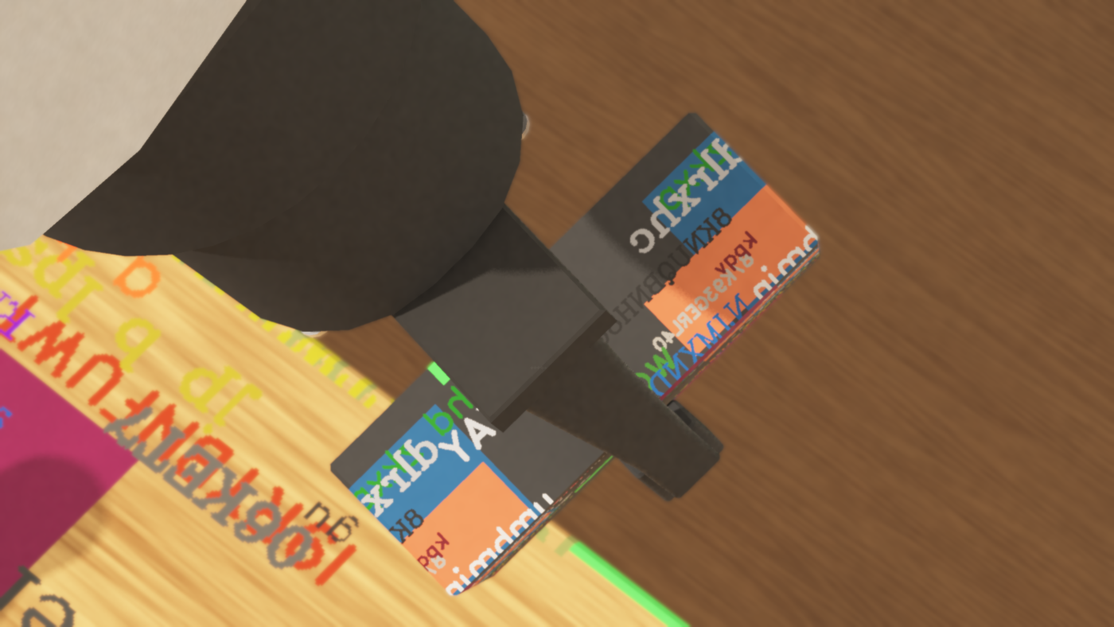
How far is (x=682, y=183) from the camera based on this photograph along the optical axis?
0.64m

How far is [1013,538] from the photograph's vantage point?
1.80 m

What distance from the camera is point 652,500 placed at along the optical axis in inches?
71.14

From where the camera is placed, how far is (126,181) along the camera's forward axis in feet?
1.61

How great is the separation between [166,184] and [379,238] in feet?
0.18

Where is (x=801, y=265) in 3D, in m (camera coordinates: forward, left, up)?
(0.665, -0.039, 0.008)

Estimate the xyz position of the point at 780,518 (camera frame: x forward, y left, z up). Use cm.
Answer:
(180.3, -9.6, -8.8)

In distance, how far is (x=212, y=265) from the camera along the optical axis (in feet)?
1.77

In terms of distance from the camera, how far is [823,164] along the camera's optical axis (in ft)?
6.20

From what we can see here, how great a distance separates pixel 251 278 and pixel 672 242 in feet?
0.37

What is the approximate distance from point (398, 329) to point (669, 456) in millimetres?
1212

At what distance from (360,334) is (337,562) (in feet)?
2.66

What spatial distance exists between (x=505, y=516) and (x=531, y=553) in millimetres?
397

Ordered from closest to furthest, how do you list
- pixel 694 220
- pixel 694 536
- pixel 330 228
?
1. pixel 330 228
2. pixel 694 220
3. pixel 694 536

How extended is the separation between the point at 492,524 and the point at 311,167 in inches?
5.76

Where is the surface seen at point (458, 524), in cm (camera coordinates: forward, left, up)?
(64.4, 1.5, -3.2)

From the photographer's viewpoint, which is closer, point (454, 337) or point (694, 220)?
point (454, 337)

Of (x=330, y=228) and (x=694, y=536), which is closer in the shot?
(x=330, y=228)

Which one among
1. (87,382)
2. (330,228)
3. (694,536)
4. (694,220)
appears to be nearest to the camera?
(330,228)

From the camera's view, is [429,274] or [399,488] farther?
[399,488]

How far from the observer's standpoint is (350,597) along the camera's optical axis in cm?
103.3

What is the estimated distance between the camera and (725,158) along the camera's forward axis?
2.106 feet

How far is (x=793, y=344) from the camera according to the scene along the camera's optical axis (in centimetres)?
184.5
